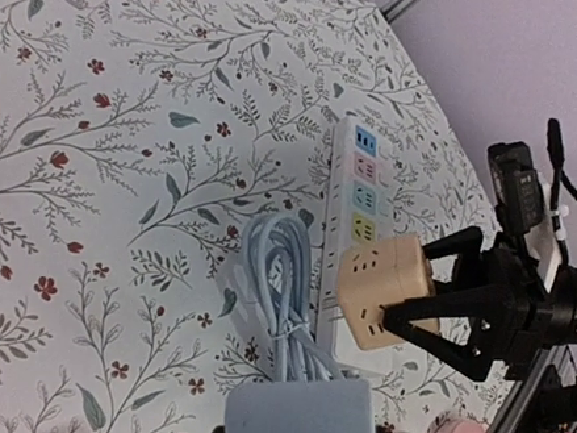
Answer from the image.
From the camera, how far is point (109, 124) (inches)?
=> 14.5 in
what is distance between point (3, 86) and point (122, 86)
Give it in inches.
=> 4.5 in
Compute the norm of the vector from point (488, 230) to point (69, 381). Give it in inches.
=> 26.2 in
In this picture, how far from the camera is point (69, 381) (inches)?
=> 10.7 in
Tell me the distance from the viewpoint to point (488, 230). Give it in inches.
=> 28.0 in
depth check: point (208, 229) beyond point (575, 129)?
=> no
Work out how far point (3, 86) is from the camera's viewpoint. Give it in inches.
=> 12.5 in
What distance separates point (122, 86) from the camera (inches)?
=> 15.4 in
